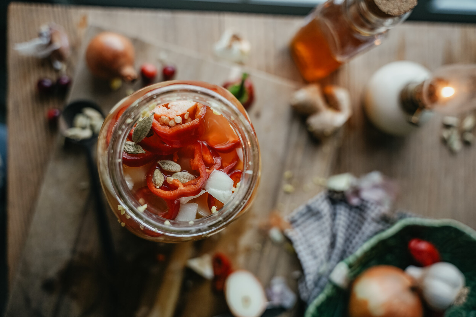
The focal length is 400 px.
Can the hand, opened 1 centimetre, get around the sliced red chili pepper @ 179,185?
No.
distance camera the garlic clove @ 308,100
35.2 centimetres.
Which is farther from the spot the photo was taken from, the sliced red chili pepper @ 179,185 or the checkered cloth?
The checkered cloth.
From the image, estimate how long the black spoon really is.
15.1 centimetres.
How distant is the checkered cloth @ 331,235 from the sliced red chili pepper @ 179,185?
18.6 centimetres.
